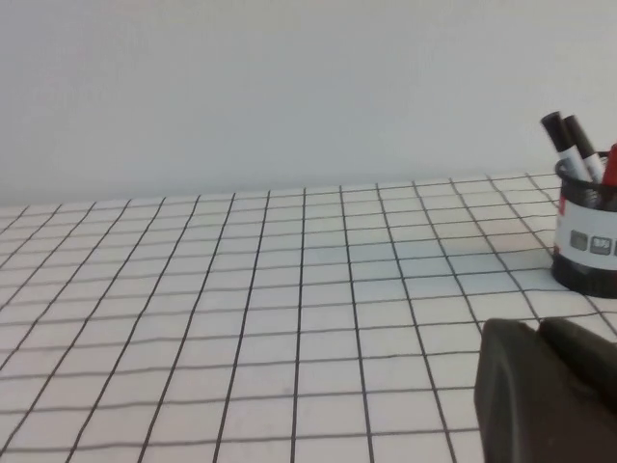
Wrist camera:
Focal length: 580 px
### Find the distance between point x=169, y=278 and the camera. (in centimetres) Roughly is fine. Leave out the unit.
60

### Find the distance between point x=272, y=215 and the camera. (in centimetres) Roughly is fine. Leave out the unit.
73

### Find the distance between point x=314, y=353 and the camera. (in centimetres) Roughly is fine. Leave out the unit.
46

